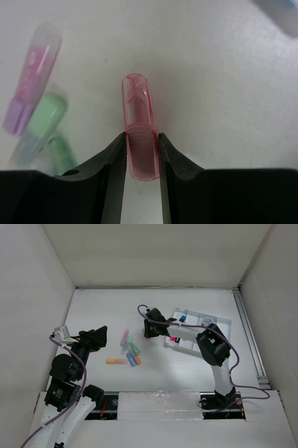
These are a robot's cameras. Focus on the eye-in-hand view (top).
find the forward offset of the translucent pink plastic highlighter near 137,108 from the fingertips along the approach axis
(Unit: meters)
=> approximately 0.015 meters
